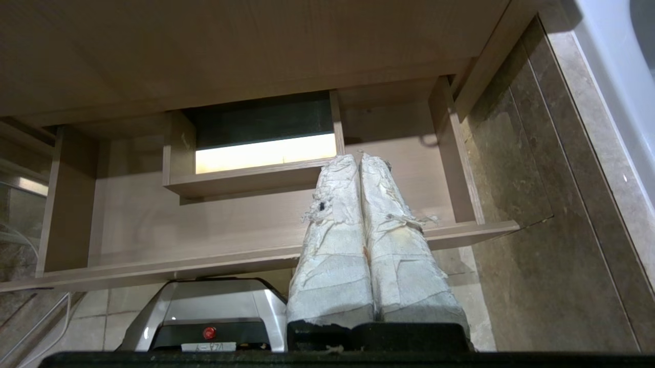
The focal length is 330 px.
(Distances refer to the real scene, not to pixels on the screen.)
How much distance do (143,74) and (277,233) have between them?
1.432 ft

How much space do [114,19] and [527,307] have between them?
0.949 meters

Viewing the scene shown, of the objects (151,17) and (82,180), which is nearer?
(151,17)

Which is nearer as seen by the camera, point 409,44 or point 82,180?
point 409,44

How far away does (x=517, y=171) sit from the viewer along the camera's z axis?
0.700 metres

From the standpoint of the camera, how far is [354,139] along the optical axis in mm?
866

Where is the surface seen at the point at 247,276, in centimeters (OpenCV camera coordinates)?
(-19.7, 22.7, 81.0)

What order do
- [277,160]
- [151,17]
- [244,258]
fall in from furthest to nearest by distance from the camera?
[277,160], [244,258], [151,17]

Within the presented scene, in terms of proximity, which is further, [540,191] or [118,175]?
[118,175]

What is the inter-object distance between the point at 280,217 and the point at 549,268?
585 millimetres

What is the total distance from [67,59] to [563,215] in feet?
2.909

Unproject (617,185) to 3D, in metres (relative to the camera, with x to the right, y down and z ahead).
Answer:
(0.427, 0.001, 0.478)

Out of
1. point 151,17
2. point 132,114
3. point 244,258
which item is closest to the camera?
point 151,17

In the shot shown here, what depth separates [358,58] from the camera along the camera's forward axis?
0.621 m

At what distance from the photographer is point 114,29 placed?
0.490 meters

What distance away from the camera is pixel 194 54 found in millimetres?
564

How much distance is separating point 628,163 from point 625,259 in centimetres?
14.2

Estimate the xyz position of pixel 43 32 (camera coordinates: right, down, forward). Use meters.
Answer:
(-0.417, -0.224, 0.480)

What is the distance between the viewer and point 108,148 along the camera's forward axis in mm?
897

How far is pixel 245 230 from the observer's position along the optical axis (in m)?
0.811

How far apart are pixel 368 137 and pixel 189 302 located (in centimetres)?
59.6

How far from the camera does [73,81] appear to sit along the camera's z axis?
1.950 feet

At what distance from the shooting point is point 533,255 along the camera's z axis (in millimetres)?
679
